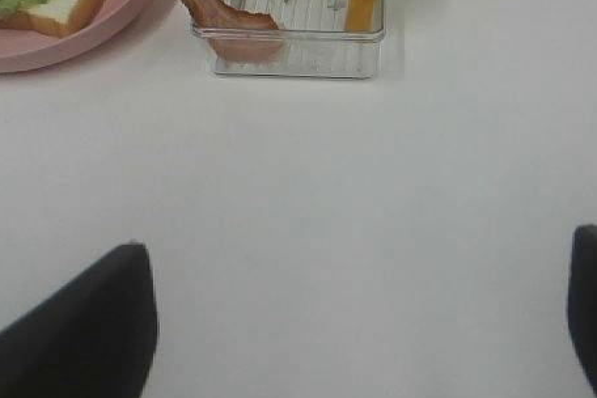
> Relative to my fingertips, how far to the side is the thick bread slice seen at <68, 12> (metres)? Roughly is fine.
left 0.20 m
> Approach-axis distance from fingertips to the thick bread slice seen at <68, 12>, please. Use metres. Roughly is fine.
0.39 m
